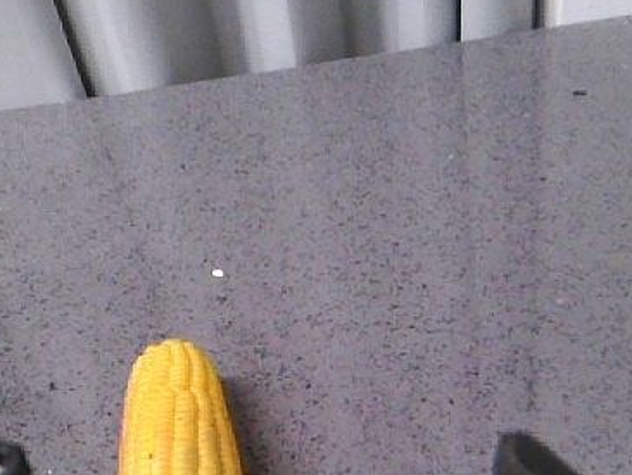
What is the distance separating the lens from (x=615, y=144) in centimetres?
51.8

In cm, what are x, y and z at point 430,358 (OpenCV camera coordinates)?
(5.3, 5.6, 39.5)

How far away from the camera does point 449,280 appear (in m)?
0.44

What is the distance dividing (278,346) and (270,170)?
0.17 m

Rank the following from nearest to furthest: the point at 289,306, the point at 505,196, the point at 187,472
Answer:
the point at 187,472 < the point at 289,306 < the point at 505,196

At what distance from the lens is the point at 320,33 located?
0.68 metres

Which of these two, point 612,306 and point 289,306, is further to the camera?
point 289,306

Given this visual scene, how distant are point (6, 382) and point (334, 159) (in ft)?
0.81

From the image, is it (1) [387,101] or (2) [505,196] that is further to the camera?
(1) [387,101]

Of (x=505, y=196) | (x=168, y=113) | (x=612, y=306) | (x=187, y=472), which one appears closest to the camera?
(x=187, y=472)

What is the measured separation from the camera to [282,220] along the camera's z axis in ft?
1.65

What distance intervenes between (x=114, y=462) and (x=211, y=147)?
0.27 metres

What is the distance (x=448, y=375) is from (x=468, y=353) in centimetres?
1.7

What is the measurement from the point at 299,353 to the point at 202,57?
0.36 meters

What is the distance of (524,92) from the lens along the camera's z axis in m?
0.58

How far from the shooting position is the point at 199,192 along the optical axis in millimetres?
539

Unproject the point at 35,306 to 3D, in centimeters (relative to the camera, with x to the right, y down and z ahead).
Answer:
(-15.8, 3.9, 46.6)

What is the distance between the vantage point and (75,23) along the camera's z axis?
66.0 cm

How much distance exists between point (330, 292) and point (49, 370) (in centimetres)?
15.0

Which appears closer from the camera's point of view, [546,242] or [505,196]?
[546,242]

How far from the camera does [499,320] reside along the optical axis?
1.345 ft

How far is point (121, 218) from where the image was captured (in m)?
0.53

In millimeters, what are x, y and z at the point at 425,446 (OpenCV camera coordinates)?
(46, 87, 354)
